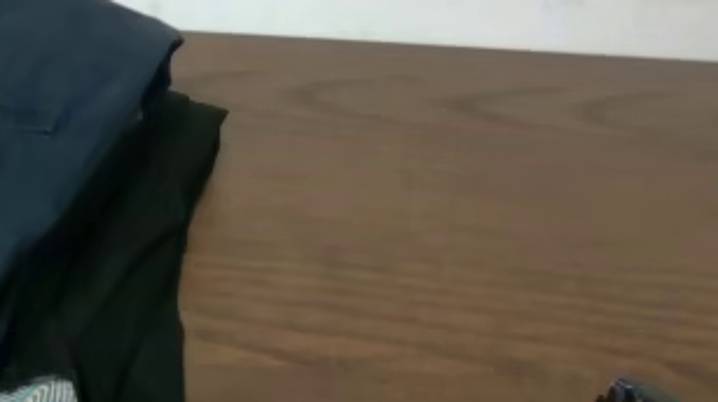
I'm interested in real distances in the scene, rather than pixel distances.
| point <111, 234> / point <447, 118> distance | 0.281 metres |
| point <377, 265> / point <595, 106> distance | 0.256 metres |
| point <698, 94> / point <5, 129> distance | 0.510 metres |
